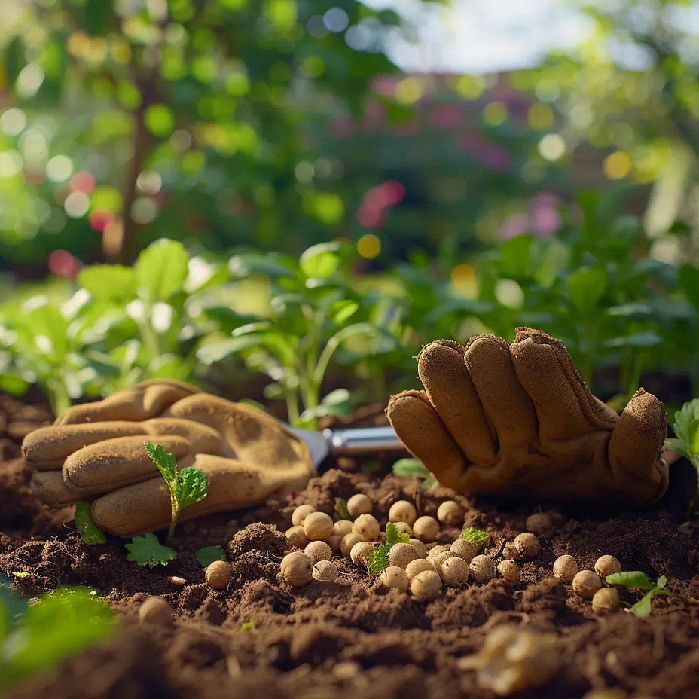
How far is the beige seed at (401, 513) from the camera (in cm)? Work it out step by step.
Edge pixels: (388, 514), (417, 514)
Real size ~ 2.1 cm
Size in the image = 417 - 388 = 29 px
Focal length ~ 1050 px
Depth = focal length * real size / size in the image = 1050 * 2.1 / 29 = 76.0 cm
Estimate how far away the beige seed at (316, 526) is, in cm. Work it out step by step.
Edge pixels: (302, 526), (333, 526)
Real size ~ 2.1 cm
Size in the image = 333 - 302 = 31 px
Depth = focal length * real size / size in the image = 1050 * 2.1 / 31 = 71.1 cm
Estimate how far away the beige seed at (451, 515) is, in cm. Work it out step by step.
Edge pixels: (436, 512), (465, 512)
Real size ~ 2.1 cm
Size in the image = 465 - 436 = 29 px
Depth = focal length * real size / size in the image = 1050 * 2.1 / 29 = 76.0 cm
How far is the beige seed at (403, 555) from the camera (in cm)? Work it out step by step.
Edge pixels: (388, 555), (418, 555)
Real size ~ 2.0 cm
Size in the image = 418 - 388 = 30 px
Depth = focal length * real size / size in the image = 1050 * 2.0 / 30 = 70.0 cm
